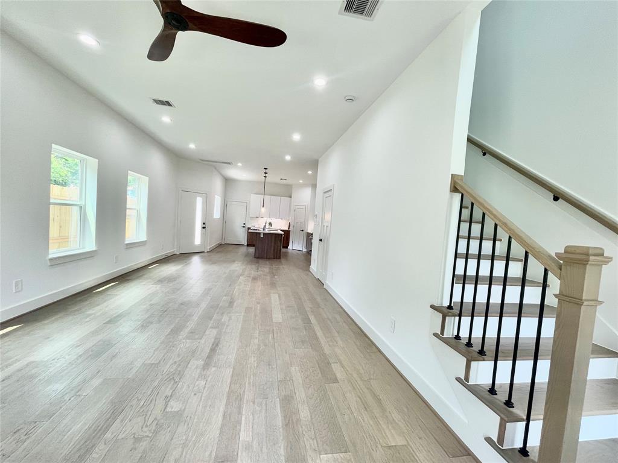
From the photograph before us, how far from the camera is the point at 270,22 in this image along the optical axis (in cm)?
206

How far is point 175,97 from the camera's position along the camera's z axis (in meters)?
3.51

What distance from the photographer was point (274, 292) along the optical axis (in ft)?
14.4

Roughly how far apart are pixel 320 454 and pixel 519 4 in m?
4.04

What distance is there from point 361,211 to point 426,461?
2.51 metres

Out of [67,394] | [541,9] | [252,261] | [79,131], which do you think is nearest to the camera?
[67,394]

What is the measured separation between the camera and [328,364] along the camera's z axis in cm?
230

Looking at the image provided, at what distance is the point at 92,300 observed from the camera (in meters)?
3.45

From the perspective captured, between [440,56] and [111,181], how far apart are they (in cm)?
487

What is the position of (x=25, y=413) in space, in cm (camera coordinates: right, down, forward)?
(-171, 110, 155)

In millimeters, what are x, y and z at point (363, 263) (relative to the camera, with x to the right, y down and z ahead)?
(682, 400, 3234)

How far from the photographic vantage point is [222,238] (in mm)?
10891

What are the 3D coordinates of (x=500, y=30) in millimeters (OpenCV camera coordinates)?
(1945, -2049, 2609)

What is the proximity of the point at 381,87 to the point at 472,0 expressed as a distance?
3.93 ft

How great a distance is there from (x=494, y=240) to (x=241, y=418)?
6.04 feet

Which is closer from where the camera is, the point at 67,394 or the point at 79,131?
the point at 67,394

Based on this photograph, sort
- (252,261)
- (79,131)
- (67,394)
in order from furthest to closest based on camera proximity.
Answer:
1. (252,261)
2. (79,131)
3. (67,394)

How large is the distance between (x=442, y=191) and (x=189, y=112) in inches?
153

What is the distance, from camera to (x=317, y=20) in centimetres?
198

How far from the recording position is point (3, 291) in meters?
2.60

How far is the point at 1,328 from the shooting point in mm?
2520

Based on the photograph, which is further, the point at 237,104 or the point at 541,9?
the point at 237,104

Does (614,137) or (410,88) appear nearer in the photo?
(614,137)
